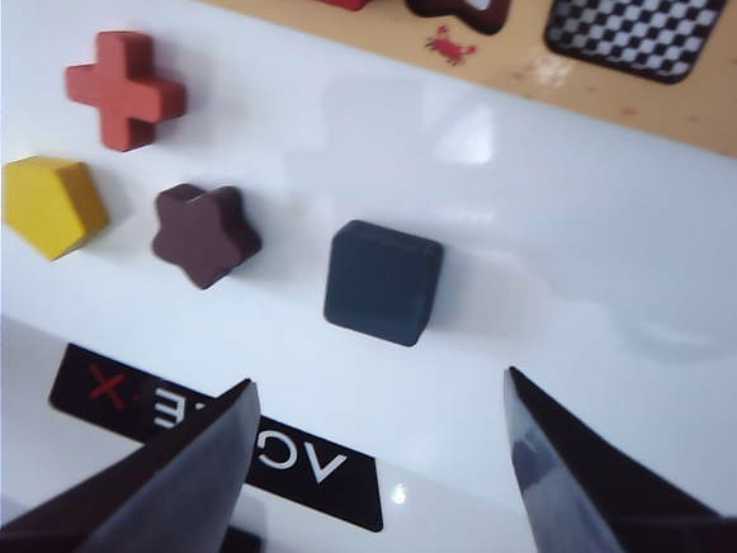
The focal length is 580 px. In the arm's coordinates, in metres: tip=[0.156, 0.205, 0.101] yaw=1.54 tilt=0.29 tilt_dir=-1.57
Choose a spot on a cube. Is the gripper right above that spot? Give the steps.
Cube: pixel (381, 282)
Going straight down, the gripper lands at: (424, 316)
Offset right in the image ~ -0.014 m
Offset up in the image ~ 0.008 m
Image right, in the arm's axes = (cos(yaw), sin(yaw)) = (cos(1.54), sin(1.54)) = (0.031, 1.000)
Image up, in the arm's axes = (-sin(yaw), cos(yaw)) = (-1.000, 0.031)
Move = offset right * image right + offset up * image up = -0.014 * (0.031, 1.000) + 0.008 * (-1.000, 0.031) = (-0.008, -0.014) m
Target = tip + move = (0.156, 0.205) + (-0.008, -0.014) = (0.148, 0.191) m
Distance to move = sqrt((-0.008)**2 + (-0.014)**2) = 0.016 m
Lined up (within 0.02 m)? 0.016 < 0.02, so yes
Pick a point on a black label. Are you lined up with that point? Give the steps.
Black label: pixel (330, 487)
Going straight down, the gripper lands at: (424, 316)
Offset right in the image ~ -0.052 m
Offset up in the image ~ -0.138 m
Image right, in the arm's axes = (cos(yaw), sin(yaw)) = (cos(1.54), sin(1.54)) = (0.031, 1.000)
Image up, in the arm's axes = (-sin(yaw), cos(yaw)) = (-1.000, 0.031)
Move = offset right * image right + offset up * image up = -0.052 * (0.031, 1.000) + (-0.138) * (-1.000, 0.031) = (0.136, -0.056) m
Target = tip + move = (0.156, 0.205) + (0.136, -0.056) = (0.292, 0.149) m
Distance to move = sqrt(0.136**2 + (-0.056)**2) = 0.147 m
Lined up (within 0.02 m)? 0.147 >= 0.02, so no
